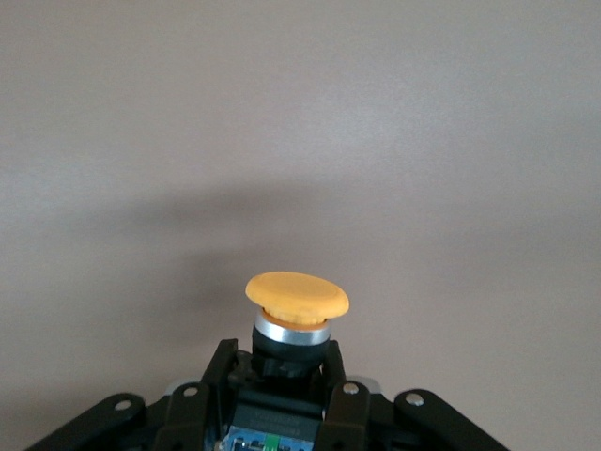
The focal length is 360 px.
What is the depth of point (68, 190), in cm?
31.7
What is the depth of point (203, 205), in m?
0.320
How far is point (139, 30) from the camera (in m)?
0.294
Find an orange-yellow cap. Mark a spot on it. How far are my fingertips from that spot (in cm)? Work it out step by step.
Where the fingertips would meet: pixel (278, 359), depth ≈ 16.4 cm
Orange-yellow cap: pixel (301, 300), depth ≈ 12.6 cm
Forward = object depth - fingertip depth = 12.6 - 16.4 = -3.8 cm
Right of the fingertips ≈ 1.1 cm
Down from the fingertips ≈ -3.4 cm
Total distance = sqrt(forward^2 + right^2 + down^2) = sqrt((-3.8)^2 + 1.1^2 + (-3.4)^2) = 5.2 cm
